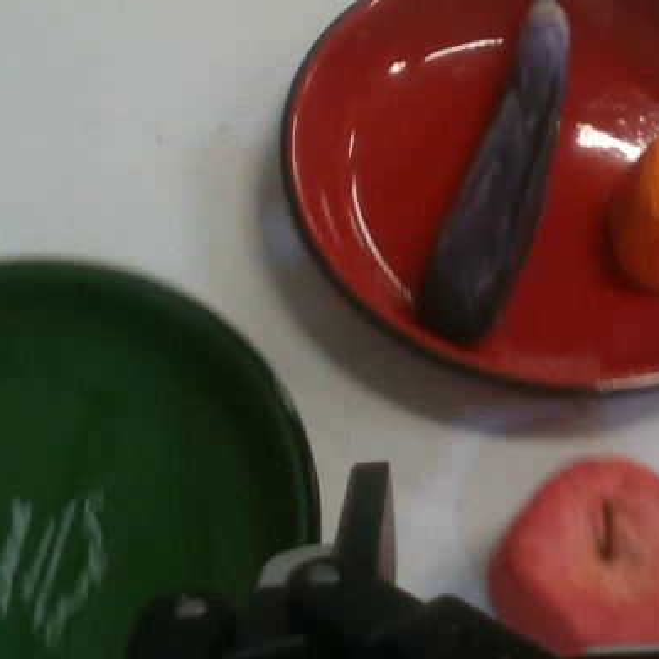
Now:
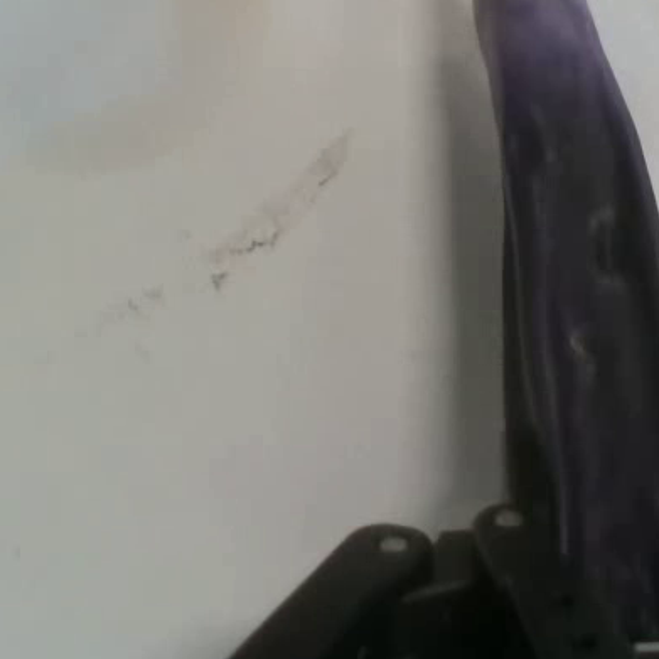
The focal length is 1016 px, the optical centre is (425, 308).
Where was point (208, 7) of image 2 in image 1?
out of view
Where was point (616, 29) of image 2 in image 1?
out of view
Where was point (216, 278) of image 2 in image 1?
out of view
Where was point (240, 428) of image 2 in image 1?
out of view
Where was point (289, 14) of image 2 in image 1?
out of view
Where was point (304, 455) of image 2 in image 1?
out of view
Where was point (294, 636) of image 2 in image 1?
on the gripper
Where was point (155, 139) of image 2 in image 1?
out of view
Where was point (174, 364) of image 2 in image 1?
out of view
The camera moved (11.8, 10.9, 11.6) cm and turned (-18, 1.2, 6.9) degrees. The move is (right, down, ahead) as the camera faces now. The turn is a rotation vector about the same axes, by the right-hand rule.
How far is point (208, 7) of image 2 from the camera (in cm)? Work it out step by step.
Match in image 1: out of view, so can't triangulate
Depth by eye ≈ 26.6 cm
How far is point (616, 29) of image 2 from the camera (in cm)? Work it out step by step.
Match in image 1: out of view, so can't triangulate
Depth by eye ≈ 27.0 cm
